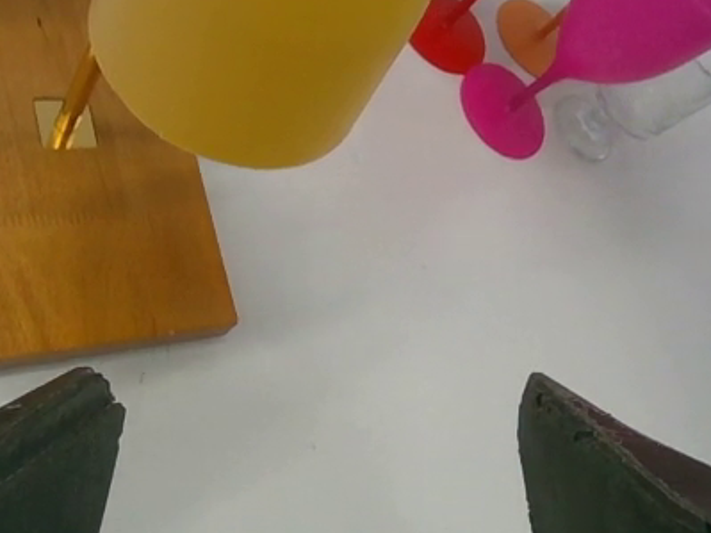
In the comparison between the spot at x=578, y=172 and the spot at x=325, y=444, the closer to the camera is the spot at x=325, y=444.
The distance from the spot at x=59, y=343 to the spot at x=480, y=81 is 35.1 cm.
Measured in 3D, the distance from the spot at x=428, y=457 to the spot at x=134, y=435 is 15.8 cm.
The distance separating the spot at x=588, y=54 and the spot at x=325, y=444 is roughly 27.1 cm.
In the depth comparison of the spot at x=59, y=343 and the spot at x=480, y=81, the closer one is the spot at x=59, y=343.
